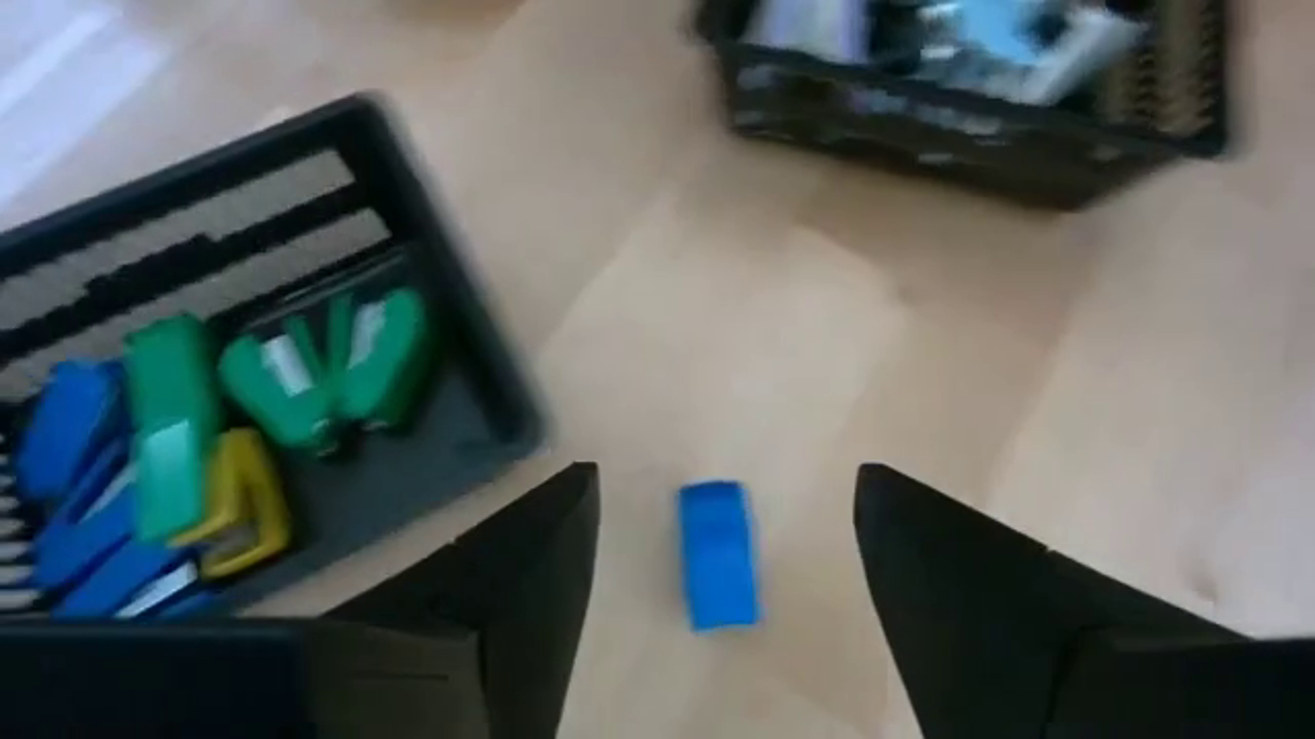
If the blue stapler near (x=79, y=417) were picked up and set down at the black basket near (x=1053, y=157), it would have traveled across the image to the right.
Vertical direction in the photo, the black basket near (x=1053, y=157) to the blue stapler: down.
